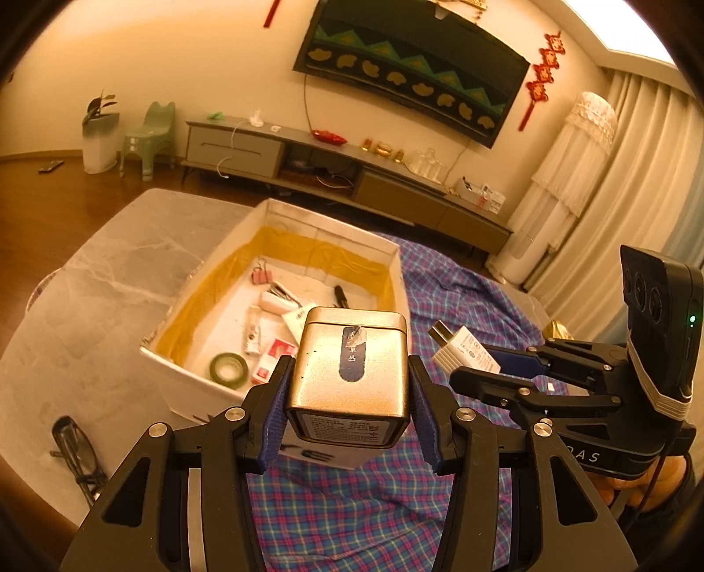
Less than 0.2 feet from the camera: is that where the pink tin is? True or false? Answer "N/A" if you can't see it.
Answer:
N/A
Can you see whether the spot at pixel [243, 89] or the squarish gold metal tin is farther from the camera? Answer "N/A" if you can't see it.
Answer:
The spot at pixel [243, 89]
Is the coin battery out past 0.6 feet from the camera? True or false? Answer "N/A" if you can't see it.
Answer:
N/A
